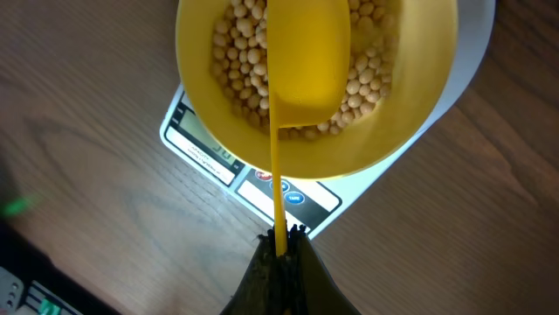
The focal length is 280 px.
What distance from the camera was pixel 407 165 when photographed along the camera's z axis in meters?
0.21

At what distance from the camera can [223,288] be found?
11.43 inches

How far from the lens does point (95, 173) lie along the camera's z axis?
0.912 feet

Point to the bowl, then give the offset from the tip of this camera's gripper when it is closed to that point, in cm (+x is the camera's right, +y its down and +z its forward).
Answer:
[355, 157], offset (3.9, -3.4, 4.5)

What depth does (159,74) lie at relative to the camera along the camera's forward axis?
0.751 feet

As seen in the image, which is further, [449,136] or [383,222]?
[383,222]

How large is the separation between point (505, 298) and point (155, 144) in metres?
0.32

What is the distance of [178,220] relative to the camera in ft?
0.90

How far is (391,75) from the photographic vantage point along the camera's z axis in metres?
0.15

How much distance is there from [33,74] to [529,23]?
1.253 ft

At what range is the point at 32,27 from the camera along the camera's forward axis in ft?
0.79

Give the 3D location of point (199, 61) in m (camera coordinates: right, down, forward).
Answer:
(-0.039, -0.048, 0.145)

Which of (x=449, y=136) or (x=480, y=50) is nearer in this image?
(x=480, y=50)

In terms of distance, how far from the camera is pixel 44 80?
256 mm

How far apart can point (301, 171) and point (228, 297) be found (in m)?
0.21

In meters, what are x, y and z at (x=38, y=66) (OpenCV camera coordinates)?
(-0.214, -0.080, 0.252)

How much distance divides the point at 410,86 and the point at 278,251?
0.338ft

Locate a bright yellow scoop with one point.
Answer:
(307,52)

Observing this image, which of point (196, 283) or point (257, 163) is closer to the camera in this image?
point (257, 163)
